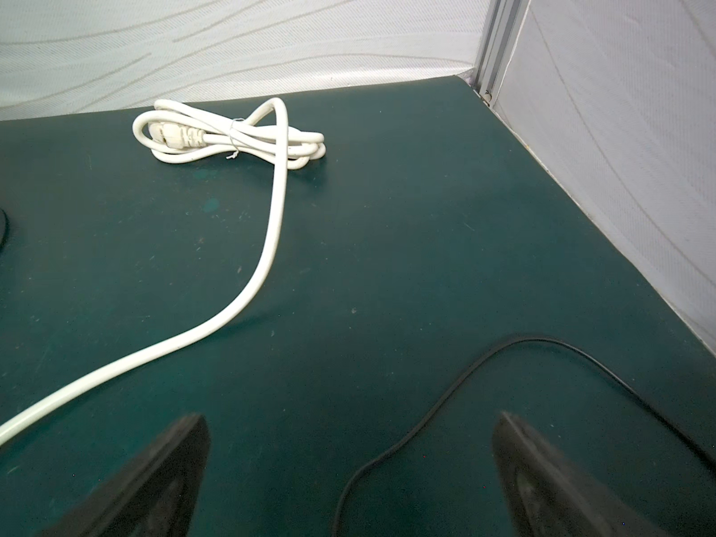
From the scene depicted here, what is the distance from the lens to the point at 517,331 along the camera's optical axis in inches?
7.95

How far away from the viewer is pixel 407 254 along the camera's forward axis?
234mm

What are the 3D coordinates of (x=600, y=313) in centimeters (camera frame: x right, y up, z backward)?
(16.3, -2.8, -21.4)

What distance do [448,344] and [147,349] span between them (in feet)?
0.604

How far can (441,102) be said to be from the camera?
36.4cm

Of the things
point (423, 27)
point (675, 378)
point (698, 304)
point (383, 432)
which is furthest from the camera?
point (423, 27)

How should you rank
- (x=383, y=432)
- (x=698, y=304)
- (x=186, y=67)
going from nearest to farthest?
1. (x=383, y=432)
2. (x=698, y=304)
3. (x=186, y=67)

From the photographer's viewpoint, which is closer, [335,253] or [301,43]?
[335,253]

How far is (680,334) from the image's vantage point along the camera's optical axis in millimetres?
207

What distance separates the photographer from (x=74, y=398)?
16.0 cm

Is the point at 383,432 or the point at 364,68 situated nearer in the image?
the point at 383,432

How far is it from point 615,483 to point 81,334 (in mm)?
309

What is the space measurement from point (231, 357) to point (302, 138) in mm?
179

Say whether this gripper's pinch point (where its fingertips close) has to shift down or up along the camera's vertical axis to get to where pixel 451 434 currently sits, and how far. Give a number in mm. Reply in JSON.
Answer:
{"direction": "down", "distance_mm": 33}

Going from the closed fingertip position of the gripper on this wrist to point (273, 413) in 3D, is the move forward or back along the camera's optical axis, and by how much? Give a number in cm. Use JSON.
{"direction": "forward", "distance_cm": 6.8}

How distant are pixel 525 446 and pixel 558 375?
12.6 cm

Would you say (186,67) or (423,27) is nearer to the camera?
(186,67)

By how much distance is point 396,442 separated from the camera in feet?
0.525

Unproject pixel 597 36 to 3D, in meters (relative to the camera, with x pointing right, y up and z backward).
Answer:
(0.223, 0.202, -0.291)

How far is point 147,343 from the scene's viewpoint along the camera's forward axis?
181 millimetres

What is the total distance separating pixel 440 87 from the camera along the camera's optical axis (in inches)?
15.20

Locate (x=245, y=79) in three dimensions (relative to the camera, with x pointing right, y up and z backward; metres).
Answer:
(-0.137, 0.214, -0.355)

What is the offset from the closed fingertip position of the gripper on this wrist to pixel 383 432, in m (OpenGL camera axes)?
(0.018, -0.032, -0.066)

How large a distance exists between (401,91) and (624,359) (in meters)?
0.336

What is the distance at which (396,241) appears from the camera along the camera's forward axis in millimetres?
240

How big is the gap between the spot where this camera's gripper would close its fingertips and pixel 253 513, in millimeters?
84

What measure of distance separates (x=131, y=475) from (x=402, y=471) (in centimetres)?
12.2
